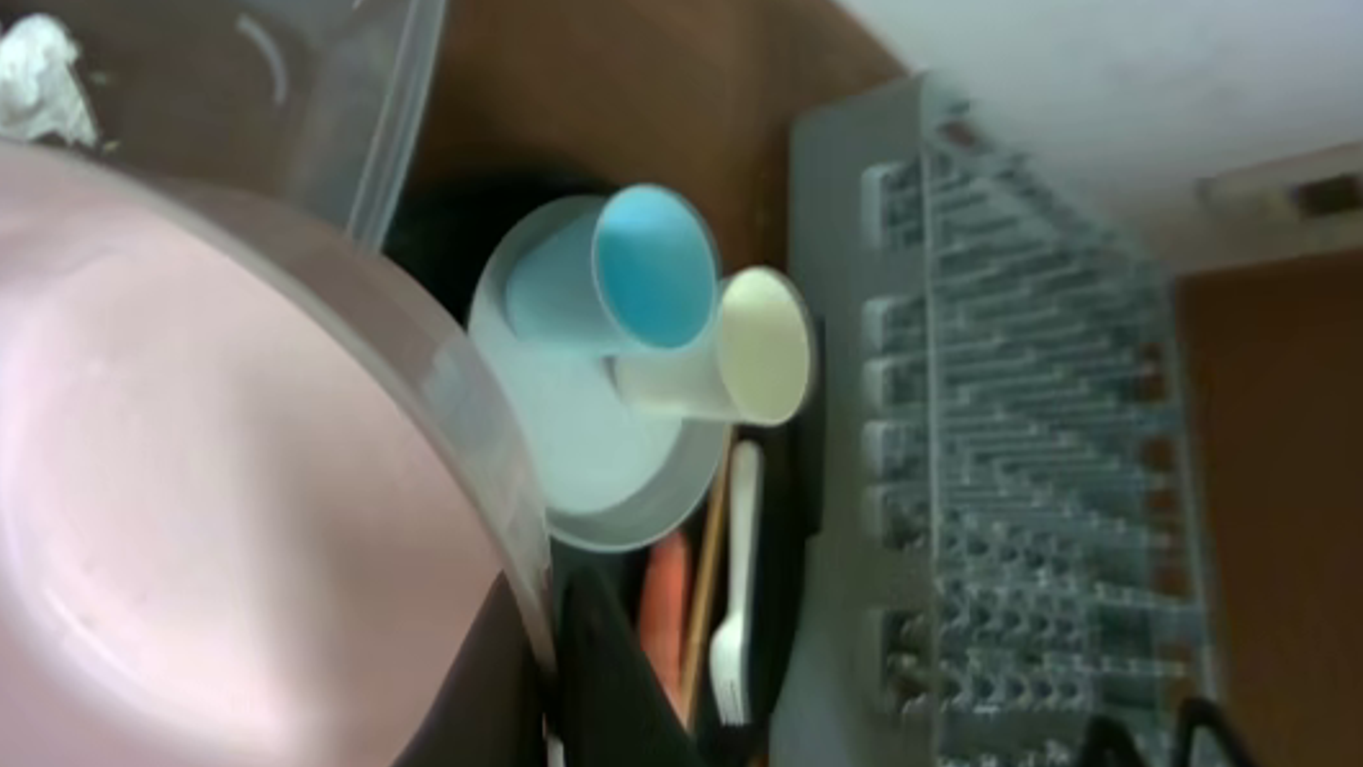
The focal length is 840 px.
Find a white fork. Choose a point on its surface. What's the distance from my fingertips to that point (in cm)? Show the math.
Where the fingertips would meet: at (551, 609), depth: about 9.5 cm
White fork: at (731, 642), depth: about 48.1 cm
Ahead = object depth - fingertip depth = 48.1 - 9.5 = 38.6 cm
Right of the fingertips: about 10.0 cm
Down from the fingertips: about 15.6 cm
Total distance = sqrt(ahead^2 + right^2 + down^2) = sqrt(38.6^2 + 10.0^2 + 15.6^2) = 42.8 cm
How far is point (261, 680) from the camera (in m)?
0.136
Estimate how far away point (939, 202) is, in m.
0.547
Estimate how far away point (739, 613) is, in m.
0.487
